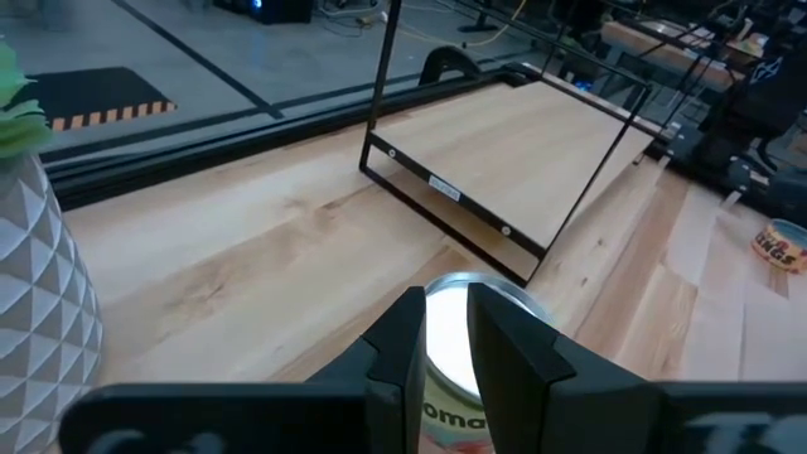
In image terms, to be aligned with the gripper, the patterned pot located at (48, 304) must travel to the right.
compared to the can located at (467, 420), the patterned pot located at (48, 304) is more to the left in this shot.
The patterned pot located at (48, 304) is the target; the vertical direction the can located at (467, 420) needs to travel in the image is up.
